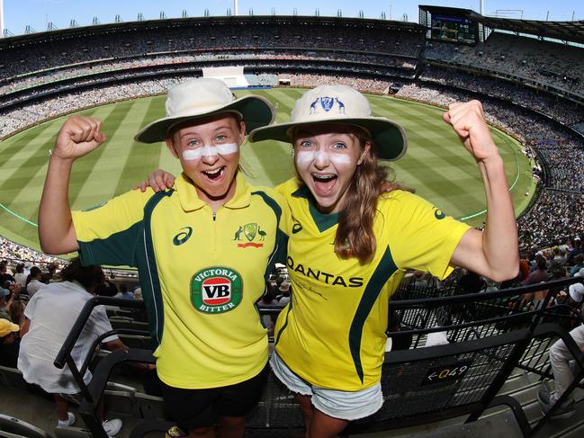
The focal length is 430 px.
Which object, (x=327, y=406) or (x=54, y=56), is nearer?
(x=327, y=406)

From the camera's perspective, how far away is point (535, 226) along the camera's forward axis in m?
19.1

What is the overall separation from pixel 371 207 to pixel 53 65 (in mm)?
60467

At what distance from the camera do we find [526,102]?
140ft

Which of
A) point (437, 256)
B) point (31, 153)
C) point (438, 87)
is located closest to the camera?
point (437, 256)

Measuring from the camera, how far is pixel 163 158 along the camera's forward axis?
84.6 feet

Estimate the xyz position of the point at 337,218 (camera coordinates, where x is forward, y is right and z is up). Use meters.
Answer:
(2.53, 0.27, 0.01)

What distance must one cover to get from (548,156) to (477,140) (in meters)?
32.8

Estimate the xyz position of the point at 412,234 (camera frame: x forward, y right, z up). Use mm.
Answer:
(2365, 667, -85)

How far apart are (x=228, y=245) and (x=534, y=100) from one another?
4901cm

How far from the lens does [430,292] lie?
8375 mm

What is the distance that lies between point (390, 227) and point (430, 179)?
2275 centimetres

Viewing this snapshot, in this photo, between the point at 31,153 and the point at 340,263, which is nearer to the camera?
the point at 340,263

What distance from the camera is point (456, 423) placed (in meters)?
3.63

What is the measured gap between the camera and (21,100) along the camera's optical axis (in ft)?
145

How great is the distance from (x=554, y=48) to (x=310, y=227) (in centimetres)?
5677

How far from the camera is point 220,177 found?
2500 millimetres

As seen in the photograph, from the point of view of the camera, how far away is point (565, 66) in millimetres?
44281

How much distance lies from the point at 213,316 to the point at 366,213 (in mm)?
1047

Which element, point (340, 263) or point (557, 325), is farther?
point (557, 325)

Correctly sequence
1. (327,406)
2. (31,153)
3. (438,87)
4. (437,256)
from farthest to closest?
(438,87)
(31,153)
(327,406)
(437,256)

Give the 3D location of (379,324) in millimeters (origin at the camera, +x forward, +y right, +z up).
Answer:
(2631, 537, -648)

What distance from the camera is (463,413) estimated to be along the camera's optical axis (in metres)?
3.35
